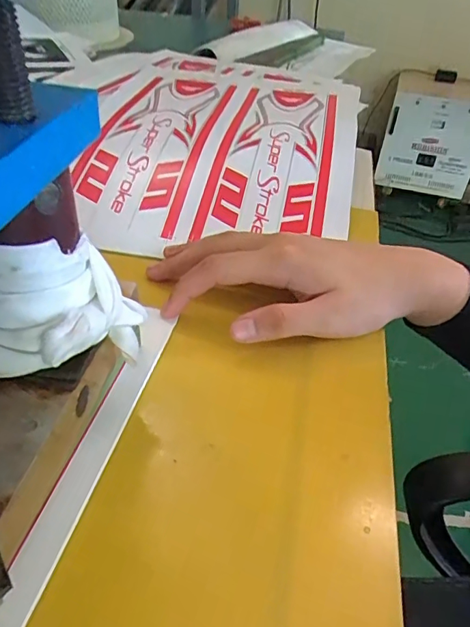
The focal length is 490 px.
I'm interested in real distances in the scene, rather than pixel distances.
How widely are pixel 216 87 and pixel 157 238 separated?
0.844 ft

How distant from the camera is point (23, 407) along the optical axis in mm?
189

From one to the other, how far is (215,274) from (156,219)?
0.343 ft

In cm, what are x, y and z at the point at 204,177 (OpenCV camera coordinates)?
(-2.4, -10.6, 38.1)

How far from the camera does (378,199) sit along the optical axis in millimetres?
2053

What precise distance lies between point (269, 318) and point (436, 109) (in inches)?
77.25

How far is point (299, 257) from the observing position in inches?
11.03

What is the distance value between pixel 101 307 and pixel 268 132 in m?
0.291

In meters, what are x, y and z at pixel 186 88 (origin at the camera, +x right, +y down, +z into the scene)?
(-0.052, -0.241, 0.524)

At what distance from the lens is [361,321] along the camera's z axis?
0.282 m

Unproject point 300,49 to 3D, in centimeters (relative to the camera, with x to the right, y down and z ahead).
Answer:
(12.3, -49.2, 91.2)

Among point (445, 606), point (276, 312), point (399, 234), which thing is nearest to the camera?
point (276, 312)

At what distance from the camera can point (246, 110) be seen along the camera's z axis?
1.522ft

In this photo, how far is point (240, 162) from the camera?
39.7 cm

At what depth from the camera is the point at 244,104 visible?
465mm

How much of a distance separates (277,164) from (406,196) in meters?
1.882

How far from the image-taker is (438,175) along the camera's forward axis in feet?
6.765

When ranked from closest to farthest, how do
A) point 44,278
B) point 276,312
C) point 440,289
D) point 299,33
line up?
1. point 44,278
2. point 276,312
3. point 440,289
4. point 299,33

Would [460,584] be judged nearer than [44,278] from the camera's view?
No

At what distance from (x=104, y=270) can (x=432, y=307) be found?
19.6 cm

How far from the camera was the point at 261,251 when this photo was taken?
0.935 ft

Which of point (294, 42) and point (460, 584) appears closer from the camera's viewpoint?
point (460, 584)

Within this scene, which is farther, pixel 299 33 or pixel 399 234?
pixel 399 234
